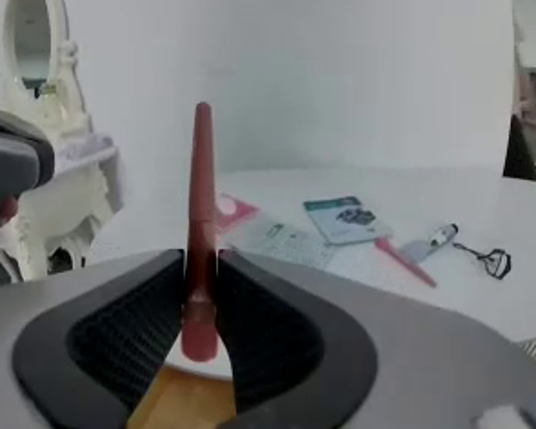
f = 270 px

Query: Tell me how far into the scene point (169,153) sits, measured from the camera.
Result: 87.4 centimetres
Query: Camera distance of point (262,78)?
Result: 68.7 centimetres
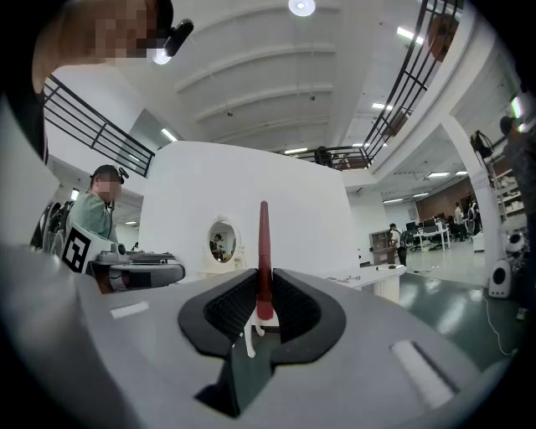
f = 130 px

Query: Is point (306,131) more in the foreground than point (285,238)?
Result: no
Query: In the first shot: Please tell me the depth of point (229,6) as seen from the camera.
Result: 59.7 centimetres
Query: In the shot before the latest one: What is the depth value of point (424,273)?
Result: 38.8 centimetres
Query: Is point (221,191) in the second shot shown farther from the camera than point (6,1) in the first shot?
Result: yes
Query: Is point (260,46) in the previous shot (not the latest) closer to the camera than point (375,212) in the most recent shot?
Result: yes
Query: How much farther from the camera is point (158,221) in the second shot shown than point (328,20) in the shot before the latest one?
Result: 146.5 centimetres
